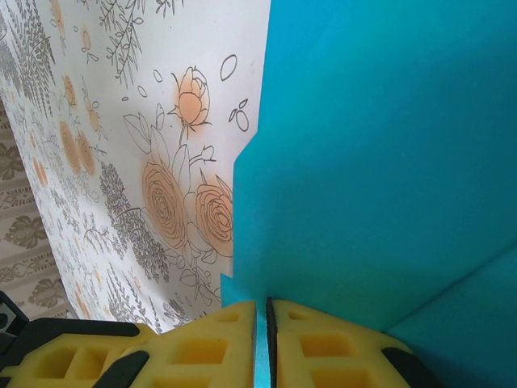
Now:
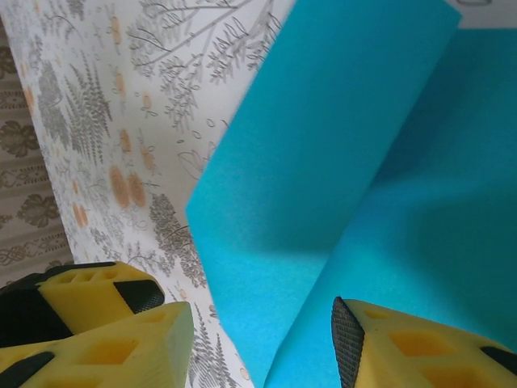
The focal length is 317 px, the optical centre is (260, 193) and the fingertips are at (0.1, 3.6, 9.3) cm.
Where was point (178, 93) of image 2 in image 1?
[119, 29]
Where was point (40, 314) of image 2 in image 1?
out of view
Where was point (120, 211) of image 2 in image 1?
[73, 175]
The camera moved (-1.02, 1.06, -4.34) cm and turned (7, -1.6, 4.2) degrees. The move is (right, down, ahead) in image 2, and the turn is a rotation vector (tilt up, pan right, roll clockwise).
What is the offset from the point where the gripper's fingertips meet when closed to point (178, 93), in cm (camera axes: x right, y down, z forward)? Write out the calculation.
In image 1: (119, 29)
Lens distortion: small
Corrected for the turn = (119, 29) rotated by (-7, 1.6, -4.2) degrees = (127, 87)
Parallax in x = 127 - 178 = -51 px
Pixels from centre = 127 - 260 = -133 px
Depth = (focal length * move right - pixels from centre * move ahead) / parallax = (317 * (-1.02) - (-133) * (-4.34)) / (-51) = (-323.34 - 577.22) / (-51) = -900.56 / (-51) = 17.7 cm
Right of the camera = (x - centre x) * depth / focal length = (178 - 260) * 17.7 / 317 = -4.6 cm
Down from the camera = (y - centre y) * depth / focal length = (93 - 193) * 17.7 / 317 = -5.6 cm
Offset = (right, down, depth) - fingertips = (-4.6, -5.6, 17.7) - (0.1, 3.6, 9.3) = (-4.7, -9.2, 8.4) cm
If I closed now, would that point be between the fingertips? no
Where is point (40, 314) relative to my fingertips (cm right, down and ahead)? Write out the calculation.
In image 1: out of view, so can't triangulate
Estimated depth ~ 16.6 cm
Right of the camera ~ -11.7 cm
Down from the camera ~ 6.4 cm
Offset = (right, down, depth) - fingertips = (-11.7, 6.4, 16.6) - (0.1, 3.6, 9.3) = (-11.8, 2.8, 7.3) cm
If I closed now, would that point be between the fingertips? no
